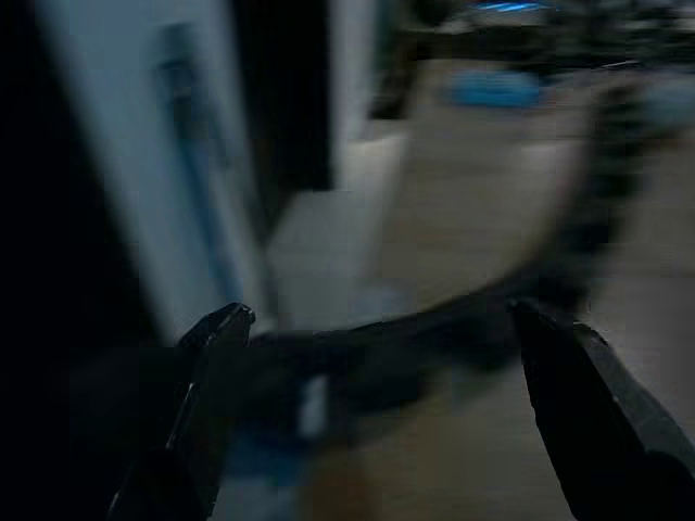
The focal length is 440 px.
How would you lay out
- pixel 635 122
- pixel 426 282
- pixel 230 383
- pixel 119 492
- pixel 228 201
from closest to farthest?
pixel 119 492 < pixel 230 383 < pixel 426 282 < pixel 635 122 < pixel 228 201

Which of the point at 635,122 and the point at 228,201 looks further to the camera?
the point at 228,201

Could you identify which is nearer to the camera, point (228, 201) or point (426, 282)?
point (426, 282)

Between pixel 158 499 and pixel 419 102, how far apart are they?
0.41 meters

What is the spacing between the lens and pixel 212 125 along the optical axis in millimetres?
800

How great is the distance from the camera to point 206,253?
826 millimetres

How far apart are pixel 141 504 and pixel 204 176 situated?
77.6 centimetres

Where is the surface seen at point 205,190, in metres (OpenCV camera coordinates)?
(-0.261, -0.125, 0.794)

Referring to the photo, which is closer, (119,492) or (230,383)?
(119,492)

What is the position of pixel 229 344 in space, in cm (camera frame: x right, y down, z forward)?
(-2.6, 1.8, 9.3)

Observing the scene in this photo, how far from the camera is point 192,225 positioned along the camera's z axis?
2.520 feet

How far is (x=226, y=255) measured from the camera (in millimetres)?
907

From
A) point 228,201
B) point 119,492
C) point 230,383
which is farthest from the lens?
point 228,201

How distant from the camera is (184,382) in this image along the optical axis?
7.4cm

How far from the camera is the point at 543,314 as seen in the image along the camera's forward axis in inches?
3.72

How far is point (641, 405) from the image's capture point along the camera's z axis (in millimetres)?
69

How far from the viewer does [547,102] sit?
419mm

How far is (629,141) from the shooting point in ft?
1.08

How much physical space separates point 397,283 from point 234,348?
0.447 feet

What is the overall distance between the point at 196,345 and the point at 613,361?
0.07m

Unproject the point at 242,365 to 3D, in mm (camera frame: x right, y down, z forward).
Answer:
(-24, 24, 100)

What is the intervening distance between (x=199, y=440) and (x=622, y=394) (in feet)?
0.23
